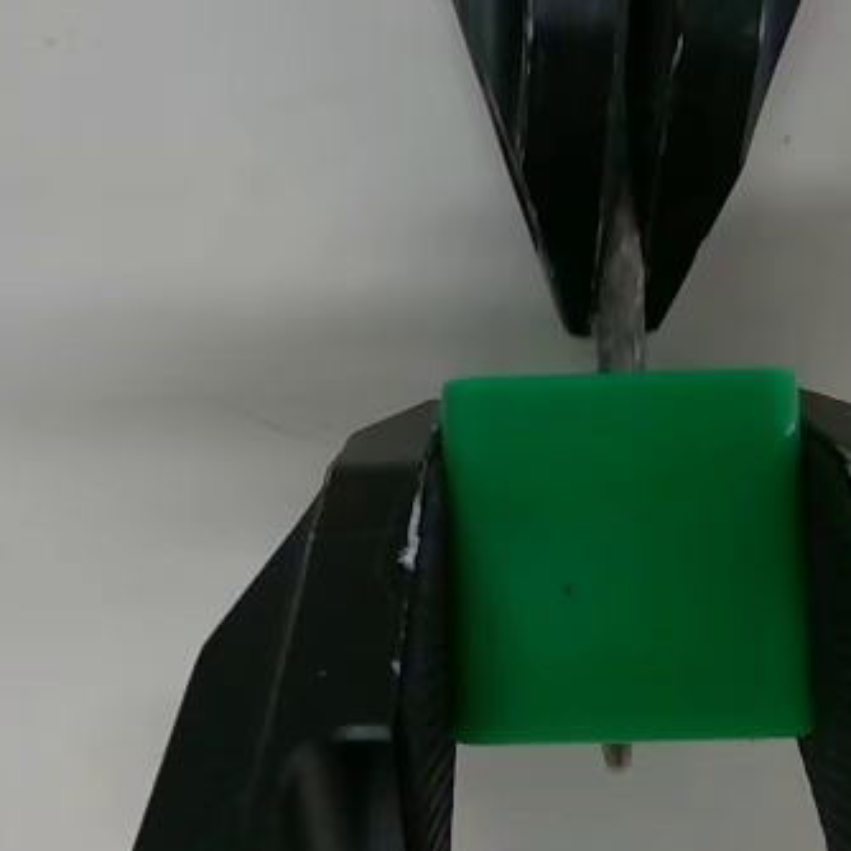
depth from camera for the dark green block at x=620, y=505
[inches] 3.1in.
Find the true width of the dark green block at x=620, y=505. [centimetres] 2.7cm.
